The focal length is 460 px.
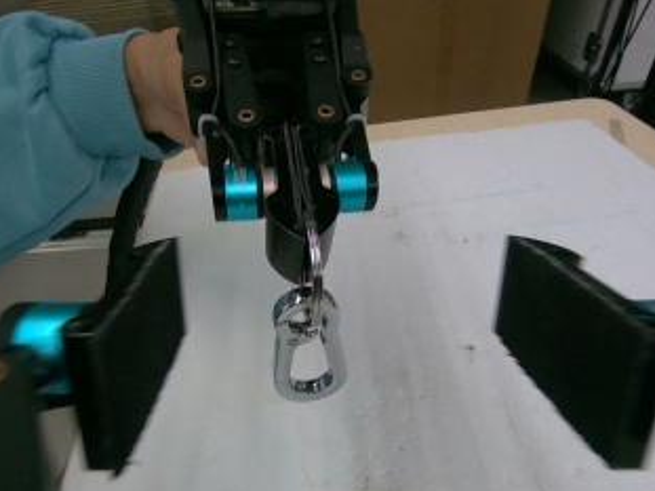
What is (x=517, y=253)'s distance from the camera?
0.10m

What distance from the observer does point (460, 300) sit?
344mm

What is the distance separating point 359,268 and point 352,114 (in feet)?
0.76

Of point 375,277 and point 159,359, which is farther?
point 375,277

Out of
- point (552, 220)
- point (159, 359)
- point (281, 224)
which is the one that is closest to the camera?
point (159, 359)

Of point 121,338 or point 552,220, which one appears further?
point 552,220

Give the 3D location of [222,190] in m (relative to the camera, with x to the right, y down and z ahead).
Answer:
(-0.031, -0.016, 0.133)

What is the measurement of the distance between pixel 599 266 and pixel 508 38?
5.842 ft

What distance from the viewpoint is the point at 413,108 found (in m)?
1.93

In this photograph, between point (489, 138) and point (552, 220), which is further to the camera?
point (489, 138)

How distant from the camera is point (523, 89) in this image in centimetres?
200.1

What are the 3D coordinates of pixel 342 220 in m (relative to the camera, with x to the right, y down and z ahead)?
(0.013, -0.024, 0.431)

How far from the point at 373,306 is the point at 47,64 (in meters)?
0.26

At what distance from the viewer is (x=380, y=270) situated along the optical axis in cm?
37.3

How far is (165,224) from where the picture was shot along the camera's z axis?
1.451ft

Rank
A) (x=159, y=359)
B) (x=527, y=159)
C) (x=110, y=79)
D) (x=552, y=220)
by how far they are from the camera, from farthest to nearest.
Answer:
(x=527, y=159) > (x=552, y=220) > (x=110, y=79) > (x=159, y=359)

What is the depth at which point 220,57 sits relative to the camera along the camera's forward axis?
156 mm

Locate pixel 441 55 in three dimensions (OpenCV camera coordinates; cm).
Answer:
(44.1, -74.2, 183.0)

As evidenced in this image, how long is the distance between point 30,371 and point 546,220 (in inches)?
16.49

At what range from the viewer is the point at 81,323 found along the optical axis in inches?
2.83

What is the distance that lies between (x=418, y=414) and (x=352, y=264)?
0.14 meters

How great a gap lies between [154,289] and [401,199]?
0.38 meters

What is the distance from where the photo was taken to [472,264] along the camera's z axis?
372mm
